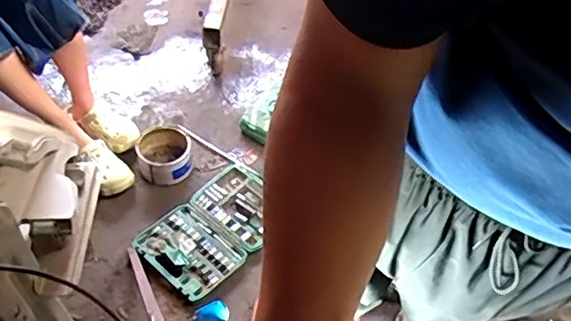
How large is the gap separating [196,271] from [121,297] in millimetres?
194

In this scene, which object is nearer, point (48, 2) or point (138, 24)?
point (48, 2)

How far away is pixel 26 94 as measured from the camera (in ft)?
5.166

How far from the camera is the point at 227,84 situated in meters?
1.986

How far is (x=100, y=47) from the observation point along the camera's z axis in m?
1.996

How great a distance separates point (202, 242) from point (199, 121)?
48.8cm

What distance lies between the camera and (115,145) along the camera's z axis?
1.700 m

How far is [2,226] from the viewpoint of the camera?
41.3 centimetres

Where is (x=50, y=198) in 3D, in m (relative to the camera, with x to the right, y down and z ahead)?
(-0.213, 0.035, 0.524)

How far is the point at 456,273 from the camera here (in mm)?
609

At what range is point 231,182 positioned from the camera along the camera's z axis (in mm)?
1658

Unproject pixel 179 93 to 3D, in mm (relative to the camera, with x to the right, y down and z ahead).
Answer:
(-359, -228, 1965)

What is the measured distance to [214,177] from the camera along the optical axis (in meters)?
1.670

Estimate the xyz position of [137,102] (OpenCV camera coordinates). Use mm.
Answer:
(-485, -190, 1897)

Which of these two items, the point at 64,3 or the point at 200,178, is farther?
the point at 200,178

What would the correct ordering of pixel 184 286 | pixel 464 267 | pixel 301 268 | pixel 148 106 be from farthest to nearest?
pixel 148 106
pixel 184 286
pixel 464 267
pixel 301 268

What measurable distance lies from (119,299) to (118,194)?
0.995ft

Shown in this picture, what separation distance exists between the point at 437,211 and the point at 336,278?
0.600 feet

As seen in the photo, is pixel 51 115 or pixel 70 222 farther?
pixel 51 115

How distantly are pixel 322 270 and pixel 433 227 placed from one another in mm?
200

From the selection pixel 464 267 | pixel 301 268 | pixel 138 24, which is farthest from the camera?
pixel 138 24

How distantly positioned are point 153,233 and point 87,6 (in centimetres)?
106.3

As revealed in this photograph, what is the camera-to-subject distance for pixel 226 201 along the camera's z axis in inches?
63.47
